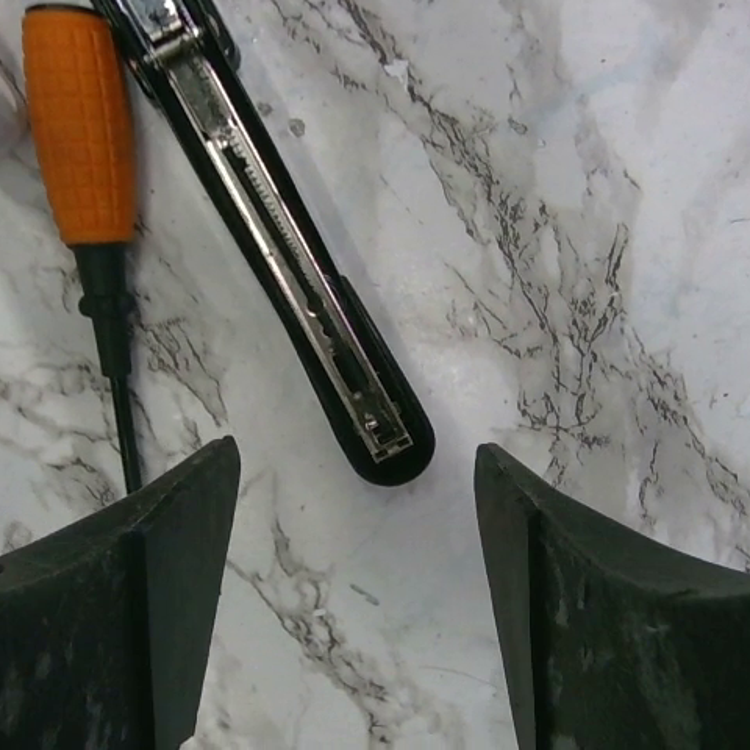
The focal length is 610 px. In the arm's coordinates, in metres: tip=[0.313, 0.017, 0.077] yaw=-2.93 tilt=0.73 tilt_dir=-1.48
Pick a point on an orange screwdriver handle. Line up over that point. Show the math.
Orange screwdriver handle: at (75, 78)
Where the gripper would land: (344, 424)
Gap right in the image ≈ -0.073 m
Gap up in the image ≈ 0.099 m
Image right, in the arm's axes = (cos(yaw), sin(yaw)) = (cos(-2.93), sin(-2.93)) = (-0.978, -0.210)
Image up, in the arm's axes = (-sin(yaw), cos(yaw)) = (0.210, -0.978)
Move = gap right · image right + gap up · image up = -0.073 · (-0.978, -0.210) + 0.099 · (0.210, -0.978) = (0.092, -0.081) m
Target = tip + move = (0.313, 0.017) + (0.092, -0.081) = (0.405, -0.064) m
Distance to move = √(0.092² + (-0.081)²) = 0.123 m
Lined up before moving (within 0.02 m)? 0.123 ≥ 0.02, so no
